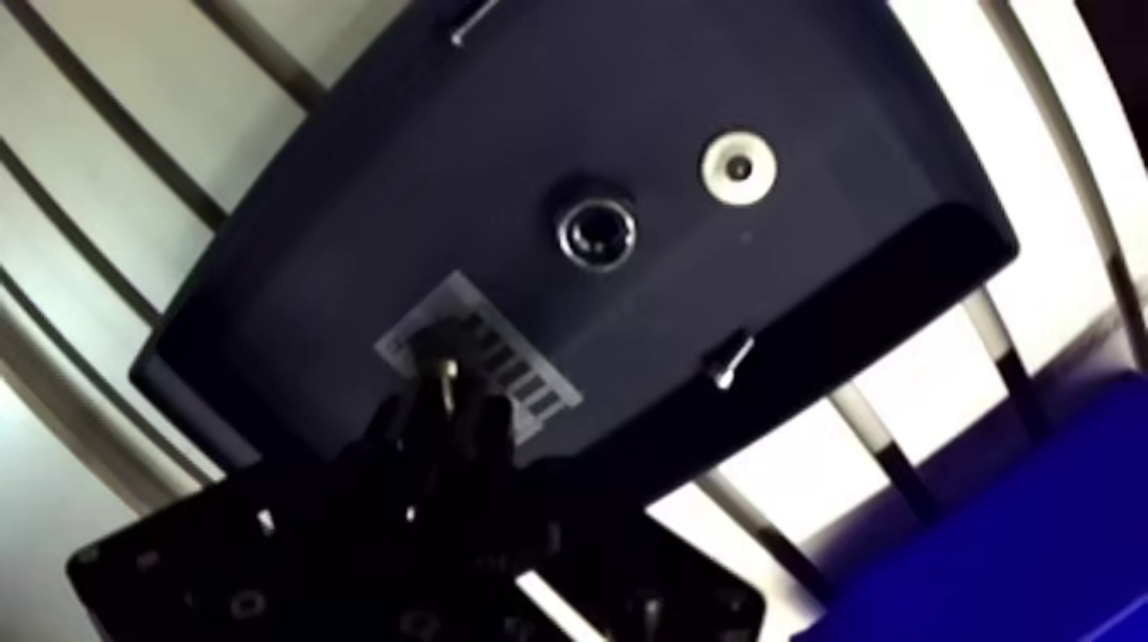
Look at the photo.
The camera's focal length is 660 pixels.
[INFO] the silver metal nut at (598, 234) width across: 0.017 m
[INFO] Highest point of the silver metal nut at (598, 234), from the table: 0.017 m
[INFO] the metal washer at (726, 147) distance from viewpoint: 0.144 m
